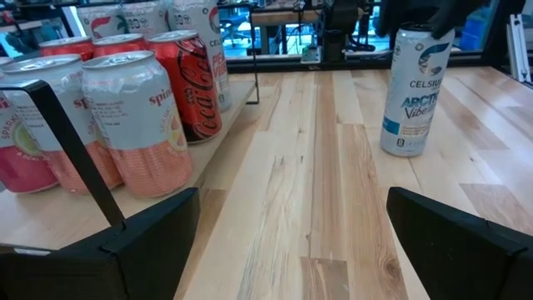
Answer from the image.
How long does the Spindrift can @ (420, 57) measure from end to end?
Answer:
15.9cm.
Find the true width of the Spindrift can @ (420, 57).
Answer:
5.8cm.
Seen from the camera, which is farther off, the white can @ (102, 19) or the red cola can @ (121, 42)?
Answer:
The white can.
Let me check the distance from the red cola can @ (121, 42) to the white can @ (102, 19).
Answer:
10.7cm.
